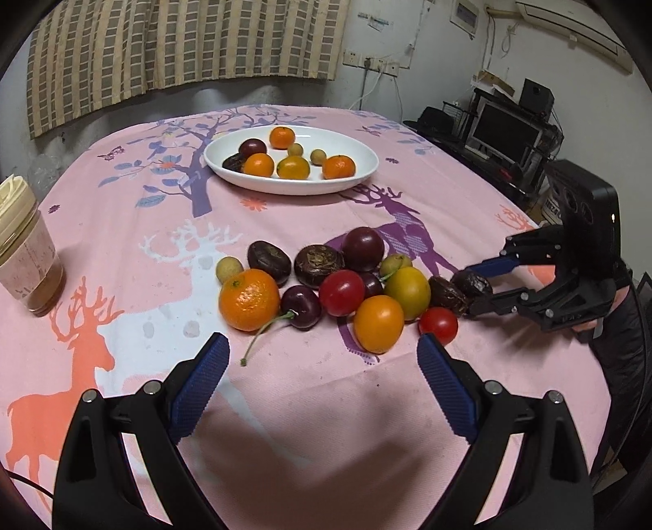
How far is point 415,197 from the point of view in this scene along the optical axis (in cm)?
33.6

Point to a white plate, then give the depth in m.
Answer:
[354,183], 0.287 m

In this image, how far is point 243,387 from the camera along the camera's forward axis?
0.446 ft

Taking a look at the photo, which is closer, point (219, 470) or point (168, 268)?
point (219, 470)

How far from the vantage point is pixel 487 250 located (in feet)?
0.904

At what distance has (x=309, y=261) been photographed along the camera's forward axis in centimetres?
19.4

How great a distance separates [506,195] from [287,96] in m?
1.072

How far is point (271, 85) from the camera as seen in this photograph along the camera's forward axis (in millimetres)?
873

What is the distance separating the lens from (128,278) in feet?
0.565

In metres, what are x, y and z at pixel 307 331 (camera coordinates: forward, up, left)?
(0.172, -0.044, 0.010)

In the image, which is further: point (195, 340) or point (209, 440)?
point (195, 340)

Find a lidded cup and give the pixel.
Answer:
(24, 248)

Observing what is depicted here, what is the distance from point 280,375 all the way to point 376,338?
2.53 inches

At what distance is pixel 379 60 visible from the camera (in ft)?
3.051

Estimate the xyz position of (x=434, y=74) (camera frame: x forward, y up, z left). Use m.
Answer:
(1.047, 1.154, -0.664)

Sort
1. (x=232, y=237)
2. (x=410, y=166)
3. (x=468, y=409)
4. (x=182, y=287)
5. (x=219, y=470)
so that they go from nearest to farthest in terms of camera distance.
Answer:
1. (x=468, y=409)
2. (x=219, y=470)
3. (x=182, y=287)
4. (x=232, y=237)
5. (x=410, y=166)

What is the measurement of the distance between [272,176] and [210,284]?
0.187 metres

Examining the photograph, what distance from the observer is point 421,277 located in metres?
0.179

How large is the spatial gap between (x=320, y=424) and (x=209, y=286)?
13.1 centimetres
